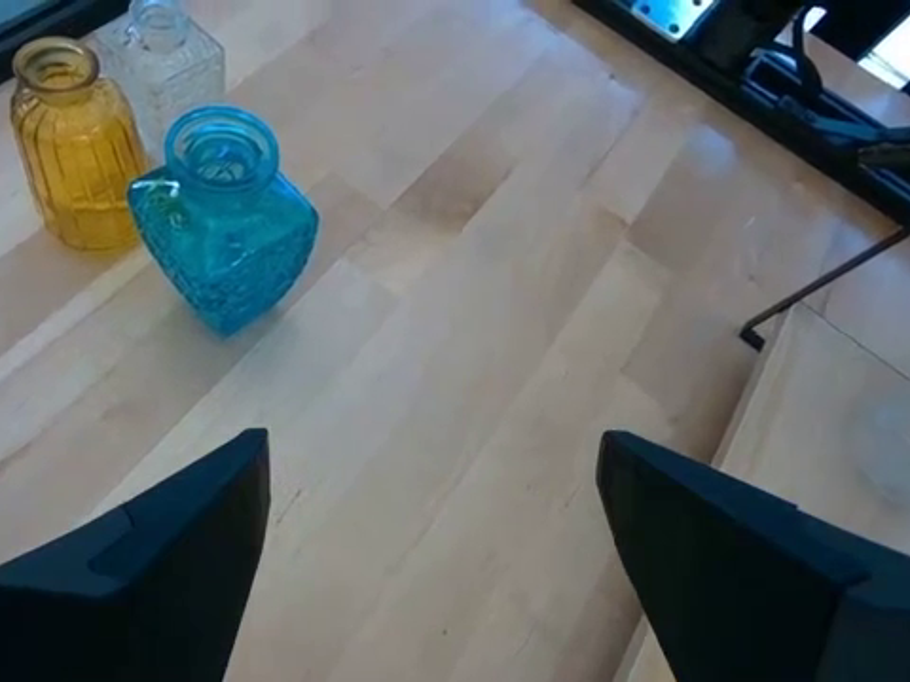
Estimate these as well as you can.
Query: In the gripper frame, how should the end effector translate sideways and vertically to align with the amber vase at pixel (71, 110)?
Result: 15.4 cm left, then 6.2 cm up.
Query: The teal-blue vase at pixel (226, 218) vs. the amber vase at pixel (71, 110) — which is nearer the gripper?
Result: The teal-blue vase.
